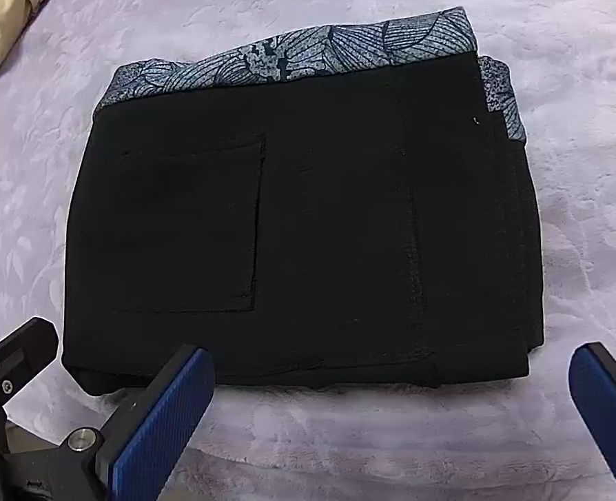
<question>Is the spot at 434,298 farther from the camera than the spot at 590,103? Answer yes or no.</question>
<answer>no</answer>
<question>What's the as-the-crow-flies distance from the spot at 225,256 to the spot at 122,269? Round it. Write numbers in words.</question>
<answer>seven centimetres</answer>
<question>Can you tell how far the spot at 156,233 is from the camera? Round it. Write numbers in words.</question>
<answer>twenty-three centimetres</answer>
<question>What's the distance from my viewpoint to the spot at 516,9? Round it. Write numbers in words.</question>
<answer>twenty-six centimetres</answer>
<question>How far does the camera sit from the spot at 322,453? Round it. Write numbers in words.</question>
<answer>twenty-three centimetres</answer>
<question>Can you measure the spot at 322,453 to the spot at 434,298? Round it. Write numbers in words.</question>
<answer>twelve centimetres</answer>
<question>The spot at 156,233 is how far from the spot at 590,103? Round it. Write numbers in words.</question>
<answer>twenty-nine centimetres</answer>
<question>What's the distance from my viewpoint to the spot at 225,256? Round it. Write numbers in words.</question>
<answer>twenty-two centimetres</answer>
